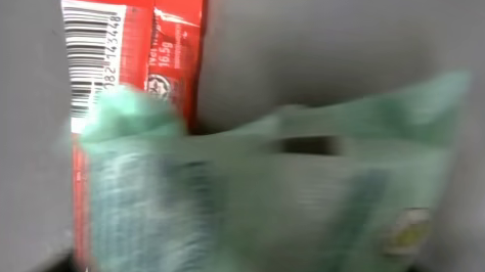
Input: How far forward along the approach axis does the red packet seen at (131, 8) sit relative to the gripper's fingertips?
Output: ~1.5in
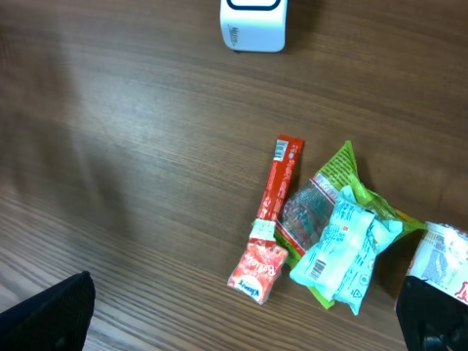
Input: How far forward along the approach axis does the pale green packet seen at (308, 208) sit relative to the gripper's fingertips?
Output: ~10.7in
